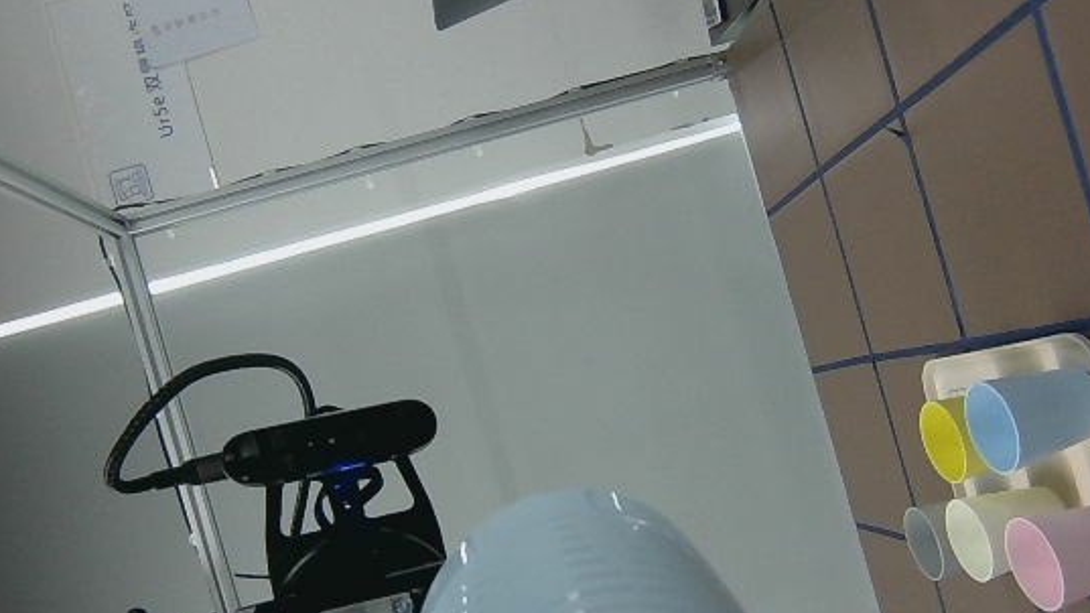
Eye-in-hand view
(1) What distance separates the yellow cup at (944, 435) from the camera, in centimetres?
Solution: 84.1
